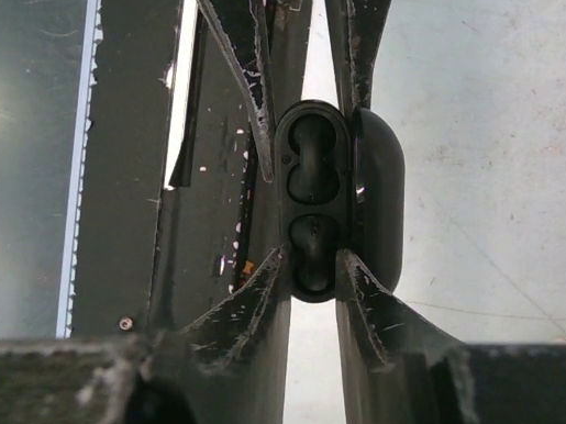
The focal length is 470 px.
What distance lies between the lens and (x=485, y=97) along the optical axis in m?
0.338

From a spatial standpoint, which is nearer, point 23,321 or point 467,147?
point 467,147

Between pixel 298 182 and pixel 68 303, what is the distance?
284mm

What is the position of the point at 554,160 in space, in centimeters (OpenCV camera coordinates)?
(20.2, -3.8, 33.8)

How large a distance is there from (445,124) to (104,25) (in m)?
0.259

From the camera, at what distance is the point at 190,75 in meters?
0.348

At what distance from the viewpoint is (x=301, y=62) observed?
1.139ft

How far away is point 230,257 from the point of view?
357 millimetres

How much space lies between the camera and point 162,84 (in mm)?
349

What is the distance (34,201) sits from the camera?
36.2 cm

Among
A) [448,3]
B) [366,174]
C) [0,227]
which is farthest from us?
[0,227]

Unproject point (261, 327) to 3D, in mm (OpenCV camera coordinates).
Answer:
(-4, 24, 97)

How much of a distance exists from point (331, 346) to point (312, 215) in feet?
0.774

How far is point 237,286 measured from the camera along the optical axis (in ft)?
1.197

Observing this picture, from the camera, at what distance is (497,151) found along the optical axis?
34.0 centimetres

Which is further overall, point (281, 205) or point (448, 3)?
point (448, 3)

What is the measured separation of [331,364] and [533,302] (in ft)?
0.526

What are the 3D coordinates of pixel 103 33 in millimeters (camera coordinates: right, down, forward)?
(-130, -130, 349)

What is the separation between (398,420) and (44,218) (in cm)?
35.9

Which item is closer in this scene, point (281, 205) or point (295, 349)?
point (281, 205)

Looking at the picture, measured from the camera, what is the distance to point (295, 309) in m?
0.360

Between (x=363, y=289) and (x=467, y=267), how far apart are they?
27.0 centimetres

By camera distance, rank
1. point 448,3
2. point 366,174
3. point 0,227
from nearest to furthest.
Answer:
point 366,174, point 448,3, point 0,227
